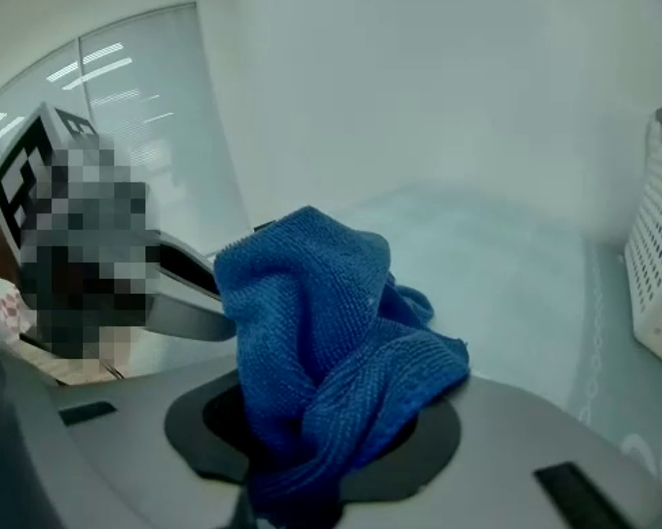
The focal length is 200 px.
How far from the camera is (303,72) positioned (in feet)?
2.04

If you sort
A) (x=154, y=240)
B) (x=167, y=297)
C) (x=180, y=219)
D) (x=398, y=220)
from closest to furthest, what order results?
(x=167, y=297)
(x=154, y=240)
(x=398, y=220)
(x=180, y=219)

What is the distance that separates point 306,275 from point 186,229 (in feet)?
5.67

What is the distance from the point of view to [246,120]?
124.0 centimetres

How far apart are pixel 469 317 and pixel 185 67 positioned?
189.8 cm

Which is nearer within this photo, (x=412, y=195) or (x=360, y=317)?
(x=360, y=317)

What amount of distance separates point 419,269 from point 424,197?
254 millimetres

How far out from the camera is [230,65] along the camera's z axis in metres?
0.97

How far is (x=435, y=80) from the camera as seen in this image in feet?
1.05

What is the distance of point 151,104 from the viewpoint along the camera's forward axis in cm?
85.4

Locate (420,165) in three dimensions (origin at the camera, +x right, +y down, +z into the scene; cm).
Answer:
(23.3, -24.7, 46.8)

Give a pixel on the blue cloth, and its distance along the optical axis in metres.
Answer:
(318,329), 0.069 metres

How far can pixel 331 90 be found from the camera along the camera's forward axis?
0.57 m

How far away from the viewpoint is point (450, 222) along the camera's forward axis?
0.31 metres

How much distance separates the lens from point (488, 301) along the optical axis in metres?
0.18

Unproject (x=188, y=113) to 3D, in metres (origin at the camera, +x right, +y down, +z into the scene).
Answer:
(-0.983, -1.033, 1.005)

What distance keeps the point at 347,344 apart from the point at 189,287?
4.14 inches
